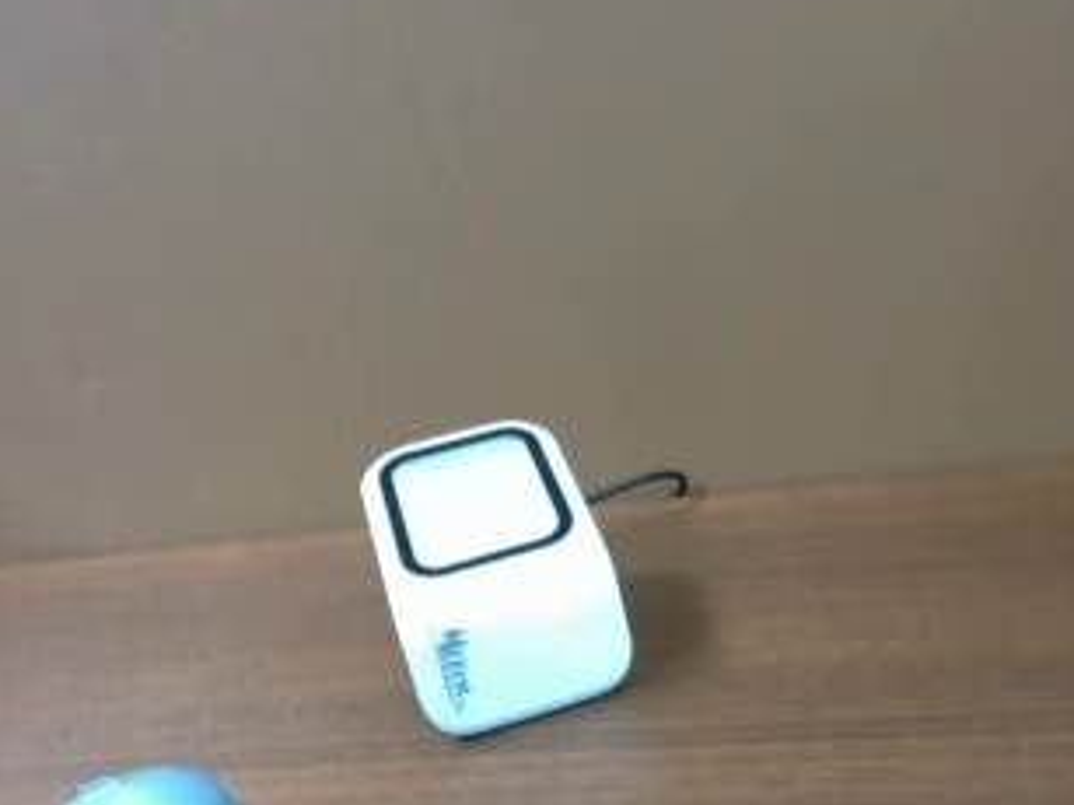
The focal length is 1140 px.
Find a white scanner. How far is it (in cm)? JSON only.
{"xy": [498, 575], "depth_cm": 45.2}
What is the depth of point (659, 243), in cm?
57.5
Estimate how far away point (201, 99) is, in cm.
56.6
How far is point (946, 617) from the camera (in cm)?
48.2
